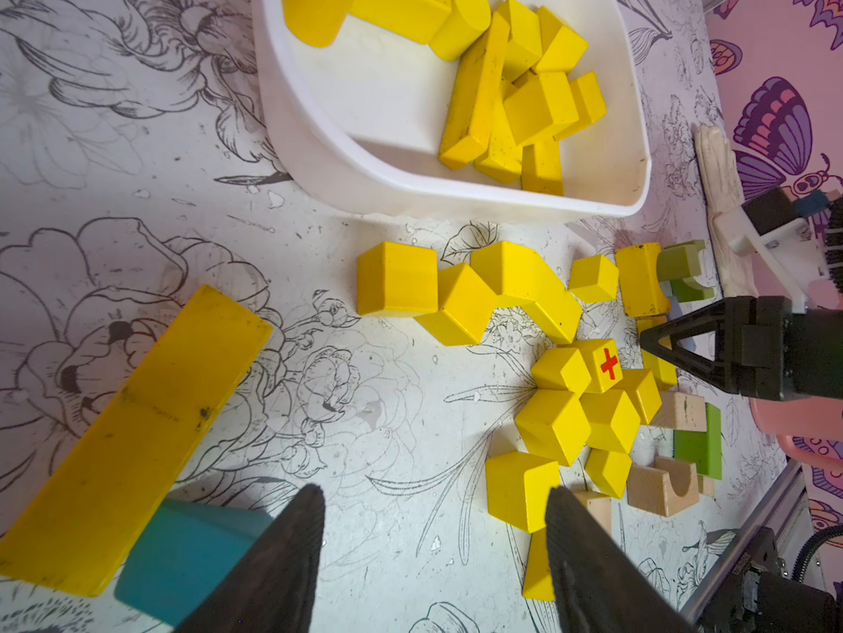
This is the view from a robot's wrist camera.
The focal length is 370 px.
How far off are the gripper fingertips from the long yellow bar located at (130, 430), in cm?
10
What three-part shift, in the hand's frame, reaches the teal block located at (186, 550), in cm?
8 left; 4 down; 1 forward
